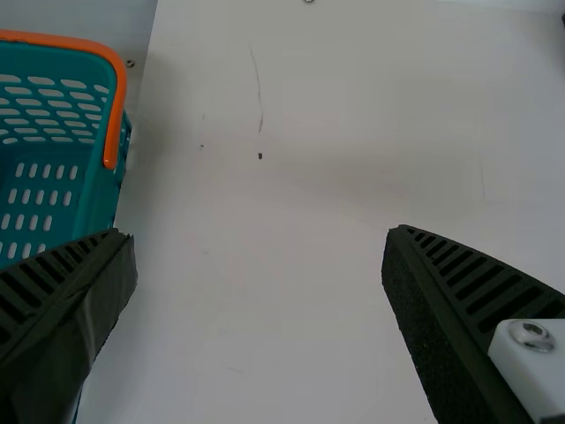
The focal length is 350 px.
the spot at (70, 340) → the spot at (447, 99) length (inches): 16
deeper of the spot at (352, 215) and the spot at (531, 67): spot at (531, 67)
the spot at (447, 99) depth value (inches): 15
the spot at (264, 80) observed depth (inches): 14
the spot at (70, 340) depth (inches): 3
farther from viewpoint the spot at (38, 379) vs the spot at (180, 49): spot at (180, 49)
